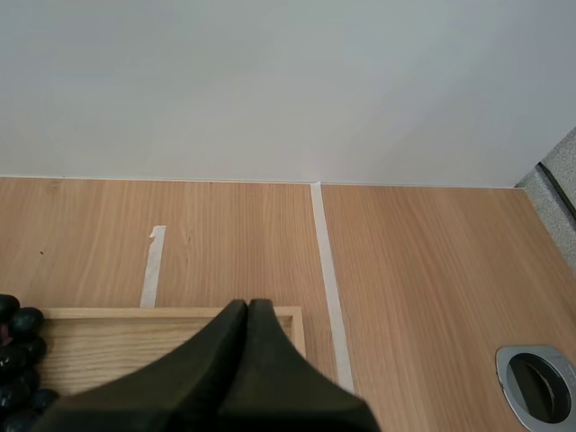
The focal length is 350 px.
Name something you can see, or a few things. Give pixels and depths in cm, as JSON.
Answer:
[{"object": "tray", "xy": [171, 313], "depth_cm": 27.5}]

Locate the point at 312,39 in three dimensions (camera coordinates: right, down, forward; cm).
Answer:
(1.7, -13.6, 26.2)

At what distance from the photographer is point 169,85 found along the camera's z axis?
28.5 centimetres

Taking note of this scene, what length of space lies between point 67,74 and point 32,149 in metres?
0.106

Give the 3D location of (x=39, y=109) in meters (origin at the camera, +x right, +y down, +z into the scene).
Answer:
(-0.214, -0.094, 0.294)

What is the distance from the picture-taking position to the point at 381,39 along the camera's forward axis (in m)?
0.266

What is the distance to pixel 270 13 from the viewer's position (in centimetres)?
24.4

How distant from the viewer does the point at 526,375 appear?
0.305 m

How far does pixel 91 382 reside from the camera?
0.254m

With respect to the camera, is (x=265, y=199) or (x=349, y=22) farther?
(x=265, y=199)

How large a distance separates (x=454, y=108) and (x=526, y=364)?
9.59 inches

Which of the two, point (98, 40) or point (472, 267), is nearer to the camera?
point (98, 40)

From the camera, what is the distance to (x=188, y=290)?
313mm

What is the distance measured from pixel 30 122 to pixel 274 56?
0.224 m

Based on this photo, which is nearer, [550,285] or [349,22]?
[349,22]

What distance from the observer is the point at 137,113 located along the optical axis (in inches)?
12.05

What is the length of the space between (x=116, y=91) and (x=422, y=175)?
325 millimetres

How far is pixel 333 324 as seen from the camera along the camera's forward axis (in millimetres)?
311
